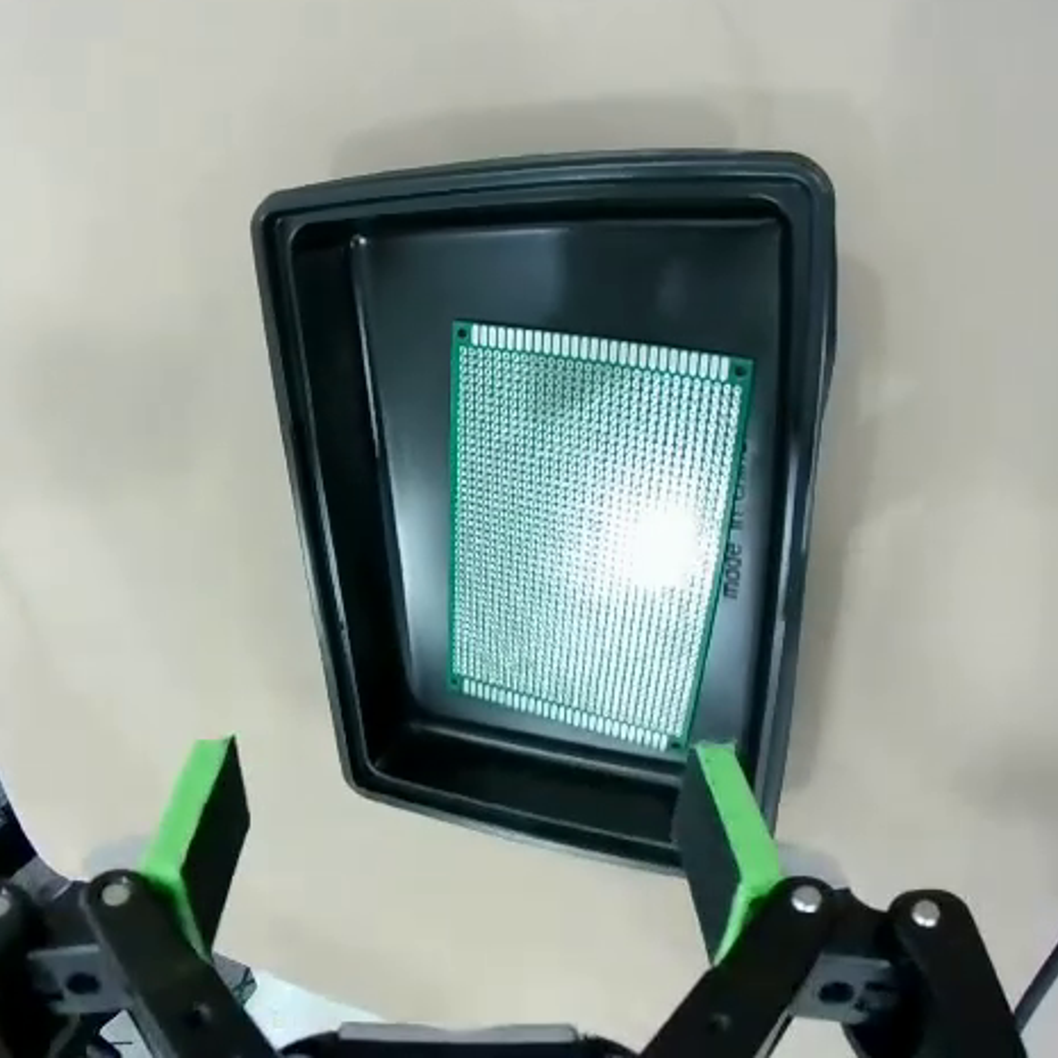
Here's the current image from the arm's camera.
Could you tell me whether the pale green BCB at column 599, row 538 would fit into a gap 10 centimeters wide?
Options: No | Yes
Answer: Yes
